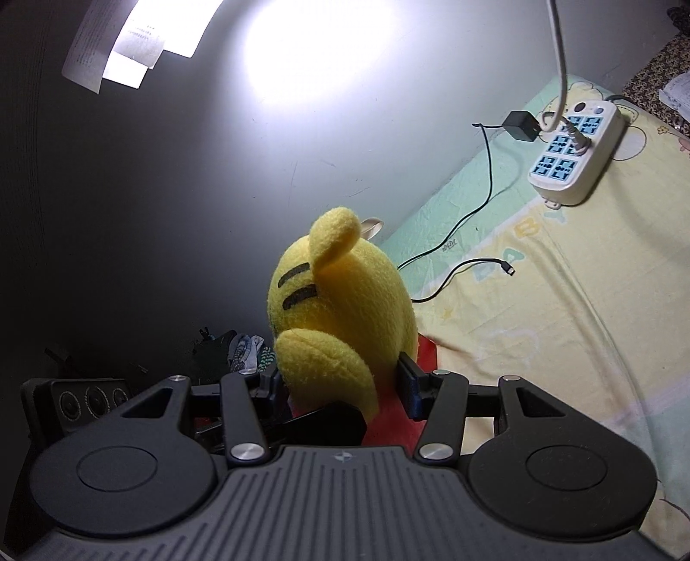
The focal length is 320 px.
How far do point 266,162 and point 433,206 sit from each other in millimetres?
385

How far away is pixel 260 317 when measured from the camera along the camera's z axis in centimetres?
106.7

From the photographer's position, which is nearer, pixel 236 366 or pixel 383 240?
pixel 383 240

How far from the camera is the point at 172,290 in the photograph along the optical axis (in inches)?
41.68

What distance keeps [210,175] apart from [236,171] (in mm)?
78

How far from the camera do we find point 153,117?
622mm

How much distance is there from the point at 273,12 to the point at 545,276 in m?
0.642

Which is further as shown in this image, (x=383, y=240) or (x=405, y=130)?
(x=383, y=240)

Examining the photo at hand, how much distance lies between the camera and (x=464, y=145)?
0.591 meters

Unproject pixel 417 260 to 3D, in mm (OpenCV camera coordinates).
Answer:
(134, -34, 589)

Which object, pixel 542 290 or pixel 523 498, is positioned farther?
pixel 542 290

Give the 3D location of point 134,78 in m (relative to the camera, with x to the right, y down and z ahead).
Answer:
(-0.331, -0.314, 0.348)

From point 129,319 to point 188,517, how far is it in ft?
5.252

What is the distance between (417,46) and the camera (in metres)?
0.472

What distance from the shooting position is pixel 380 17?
1.453 ft

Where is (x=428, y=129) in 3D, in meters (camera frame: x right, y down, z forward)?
(0.169, -0.301, 0.585)

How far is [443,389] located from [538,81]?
662 mm

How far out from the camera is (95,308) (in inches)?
50.47

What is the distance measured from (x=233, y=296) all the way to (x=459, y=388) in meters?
1.018

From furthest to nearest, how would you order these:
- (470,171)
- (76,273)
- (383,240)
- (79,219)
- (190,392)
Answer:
(76,273)
(79,219)
(383,240)
(470,171)
(190,392)

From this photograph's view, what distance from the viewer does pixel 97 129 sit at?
63.7cm

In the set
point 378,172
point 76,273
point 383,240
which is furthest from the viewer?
point 76,273

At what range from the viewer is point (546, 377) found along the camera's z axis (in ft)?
0.804
